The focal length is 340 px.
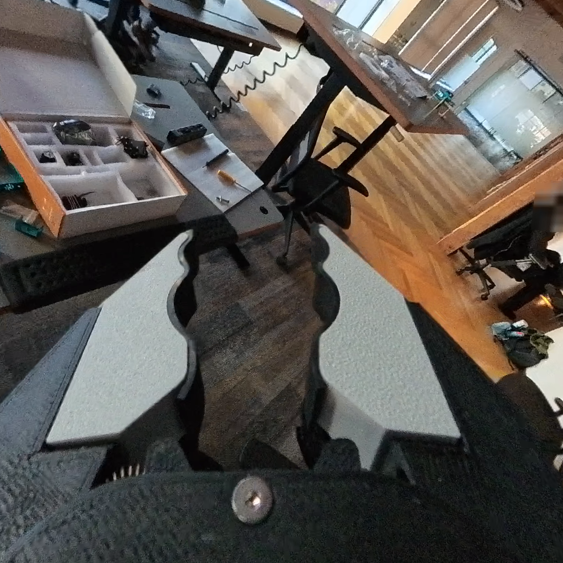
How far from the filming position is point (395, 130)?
1.348m

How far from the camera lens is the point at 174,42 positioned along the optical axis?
3.024 m

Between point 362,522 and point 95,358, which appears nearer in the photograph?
point 362,522

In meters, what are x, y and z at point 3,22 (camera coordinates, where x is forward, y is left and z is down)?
(0.780, 0.704, -0.653)

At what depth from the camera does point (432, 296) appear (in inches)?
133.68

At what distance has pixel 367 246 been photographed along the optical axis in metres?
3.147

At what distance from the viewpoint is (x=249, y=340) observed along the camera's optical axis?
71.00 inches

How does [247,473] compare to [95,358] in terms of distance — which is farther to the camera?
[95,358]

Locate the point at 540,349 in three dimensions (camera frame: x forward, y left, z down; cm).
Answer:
(363.0, -252.2, 64.5)

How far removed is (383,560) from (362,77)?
1.471 metres

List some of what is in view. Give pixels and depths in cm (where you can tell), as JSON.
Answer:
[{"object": "screwdriver", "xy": [230, 177], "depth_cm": 118.2}, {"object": "black perforated block", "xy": [115, 260], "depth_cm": 75.2}, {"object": "black office chair", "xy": [318, 188]}, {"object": "parts box", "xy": [97, 162], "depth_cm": 80.3}]

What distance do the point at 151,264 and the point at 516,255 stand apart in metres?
4.475

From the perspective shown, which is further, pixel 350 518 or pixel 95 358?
pixel 95 358

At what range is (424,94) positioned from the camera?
1822 millimetres

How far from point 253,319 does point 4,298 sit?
1352 mm

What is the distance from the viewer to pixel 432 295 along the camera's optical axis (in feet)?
11.199

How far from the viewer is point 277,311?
2030 mm

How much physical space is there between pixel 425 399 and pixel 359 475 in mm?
23
